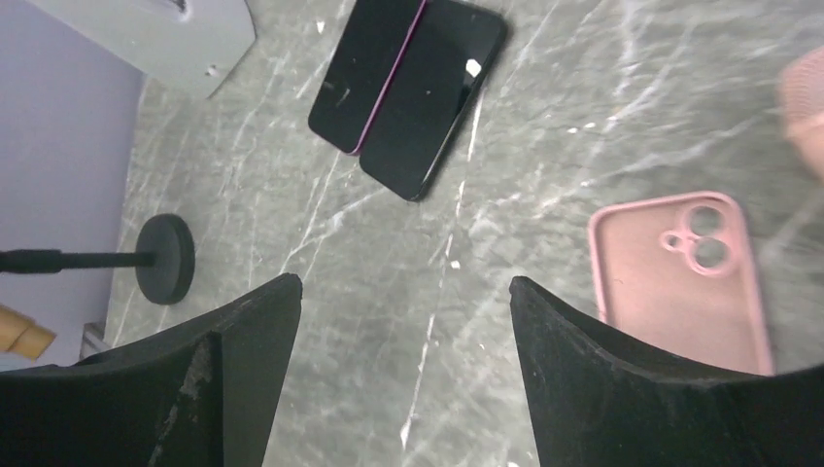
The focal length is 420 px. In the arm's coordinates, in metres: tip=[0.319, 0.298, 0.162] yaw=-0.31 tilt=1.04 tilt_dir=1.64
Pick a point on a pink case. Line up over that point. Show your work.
Pink case: pixel (685, 305)
Spot straight below the gripper: (537, 271)
Gap right in the image ≈ 0.083 m
Gap up in the image ≈ -0.017 m
Image right, in the arm's axes = (cos(yaw), sin(yaw)) = (cos(-0.31), sin(-0.31)) = (0.952, -0.305)
Image up, in the arm's axes = (-sin(yaw), cos(yaw)) = (0.305, 0.952)
Move = gap right · image right + gap up · image up = 0.083 · (0.952, -0.305) + (-0.017) · (0.305, 0.952) = (0.074, -0.041) m
Target = tip + move = (0.319, 0.298) + (0.074, -0.041) = (0.393, 0.257) m
Length of the move = √(0.074² + (-0.041)²) = 0.085 m
Lined up already (within 0.02 m)? 0.085 ≥ 0.02, so no
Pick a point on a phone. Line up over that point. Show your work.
Phone: pixel (382, 21)
Spot straight below the gripper: (537, 271)
Gap right in the image ≈ -0.120 m
Gap up in the image ≈ 0.201 m
Image right, in the arm's axes = (cos(yaw), sin(yaw)) = (cos(-0.31), sin(-0.31)) = (0.952, -0.305)
Image up, in the arm's axes = (-sin(yaw), cos(yaw)) = (0.305, 0.952)
Move = gap right · image right + gap up · image up = -0.120 · (0.952, -0.305) + 0.201 · (0.305, 0.952) = (-0.053, 0.228) m
Target = tip + move = (0.319, 0.298) + (-0.053, 0.228) = (0.266, 0.526) m
Length of the move = √((-0.053)² + 0.228²) = 0.234 m
Lined up already (within 0.02 m)? 0.234 ≥ 0.02, so no
